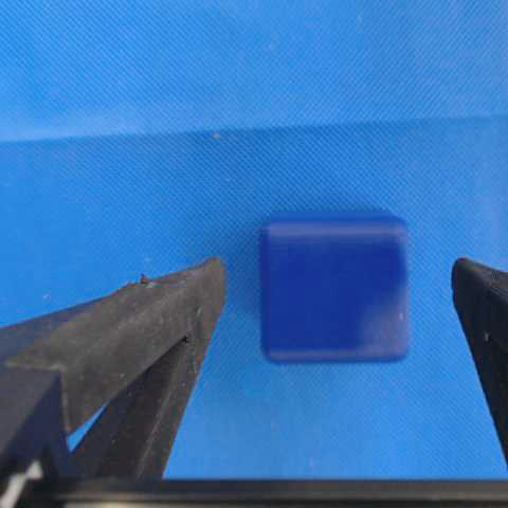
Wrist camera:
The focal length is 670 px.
How wide is the blue block at (336, 289) where the fingers would close on it in cm? I'd estimate 4 cm.
How far back from the lens is the blue block at (336, 289) in cm? About 18 cm.
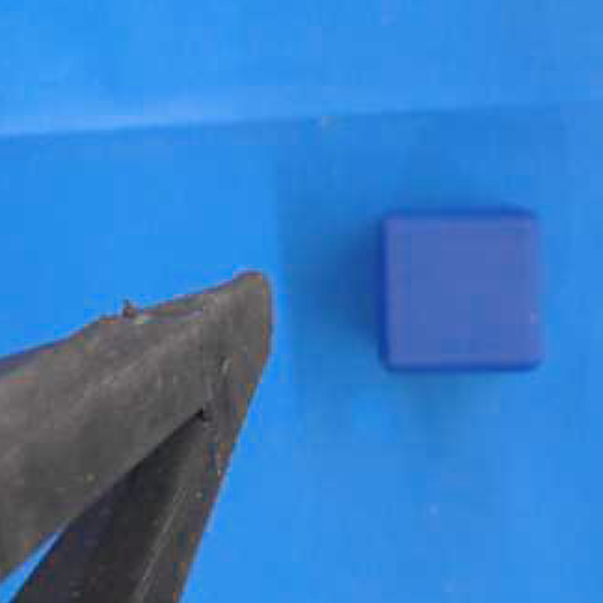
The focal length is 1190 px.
How far back from the lens is the blue block at (462, 293) in cm? About 29 cm.
